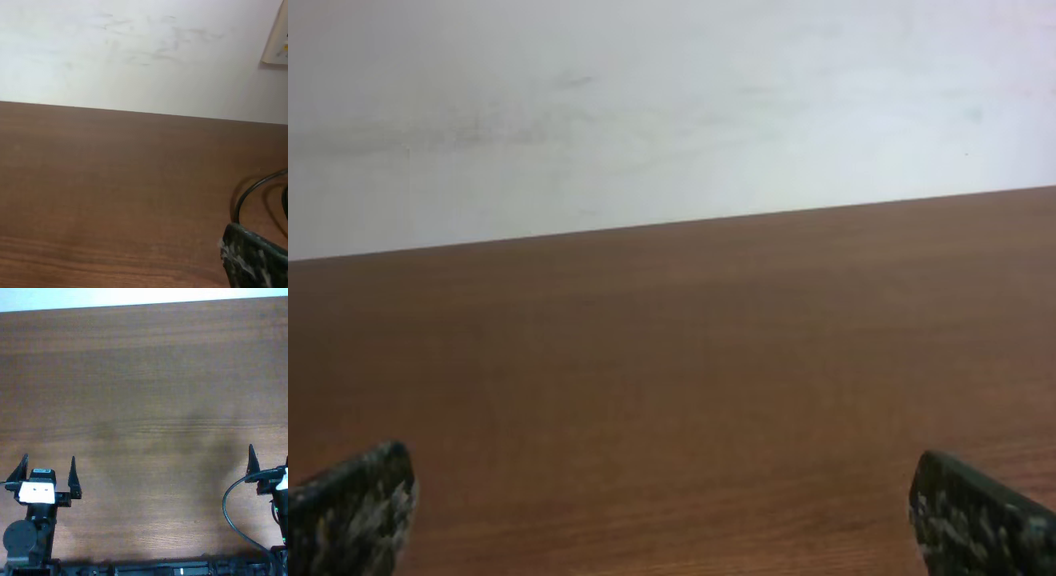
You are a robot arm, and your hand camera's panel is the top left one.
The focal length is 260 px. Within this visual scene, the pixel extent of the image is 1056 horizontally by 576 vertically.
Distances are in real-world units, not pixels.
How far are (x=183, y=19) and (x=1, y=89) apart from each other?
43.1 cm

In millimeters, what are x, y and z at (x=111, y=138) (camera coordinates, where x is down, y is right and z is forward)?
(-10, -64, 502)

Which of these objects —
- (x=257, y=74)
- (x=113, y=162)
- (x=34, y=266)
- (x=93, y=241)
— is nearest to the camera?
(x=34, y=266)

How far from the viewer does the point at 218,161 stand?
0.494m

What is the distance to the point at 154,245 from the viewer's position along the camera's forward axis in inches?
11.94

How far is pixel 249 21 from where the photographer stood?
22.25 inches

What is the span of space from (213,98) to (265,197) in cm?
28.7

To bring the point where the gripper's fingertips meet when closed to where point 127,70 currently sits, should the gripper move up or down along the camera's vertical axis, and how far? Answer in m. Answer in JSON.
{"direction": "up", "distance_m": 0.198}

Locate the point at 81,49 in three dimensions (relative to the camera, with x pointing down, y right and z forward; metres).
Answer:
(-0.205, -0.134, 0.544)

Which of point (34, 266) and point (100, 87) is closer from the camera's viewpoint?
point (34, 266)

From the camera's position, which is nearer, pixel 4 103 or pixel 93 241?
pixel 93 241

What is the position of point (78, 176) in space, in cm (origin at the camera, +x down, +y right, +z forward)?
(4.9, -10.1, 38.6)

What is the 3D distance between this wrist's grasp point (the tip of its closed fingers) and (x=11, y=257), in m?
0.215

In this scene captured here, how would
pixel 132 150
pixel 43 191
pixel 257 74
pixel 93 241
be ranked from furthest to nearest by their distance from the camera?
pixel 257 74, pixel 132 150, pixel 43 191, pixel 93 241

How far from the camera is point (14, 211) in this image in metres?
0.302

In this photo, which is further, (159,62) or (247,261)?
(159,62)

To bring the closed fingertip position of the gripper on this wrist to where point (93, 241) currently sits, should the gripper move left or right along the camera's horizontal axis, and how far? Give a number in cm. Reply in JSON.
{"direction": "left", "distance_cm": 4.1}

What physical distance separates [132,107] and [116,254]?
1.326ft

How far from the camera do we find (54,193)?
0.344 metres

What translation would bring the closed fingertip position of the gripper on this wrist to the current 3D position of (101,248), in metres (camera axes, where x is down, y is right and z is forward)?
(0.082, -0.031, 0.191)

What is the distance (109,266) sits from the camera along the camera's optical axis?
26.9 centimetres

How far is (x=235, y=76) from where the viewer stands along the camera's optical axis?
2.034ft

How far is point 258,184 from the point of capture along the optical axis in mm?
438

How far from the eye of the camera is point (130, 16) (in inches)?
20.76

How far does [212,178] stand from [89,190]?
0.661ft

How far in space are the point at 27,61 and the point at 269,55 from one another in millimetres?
522

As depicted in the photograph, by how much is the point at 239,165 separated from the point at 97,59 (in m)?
0.355
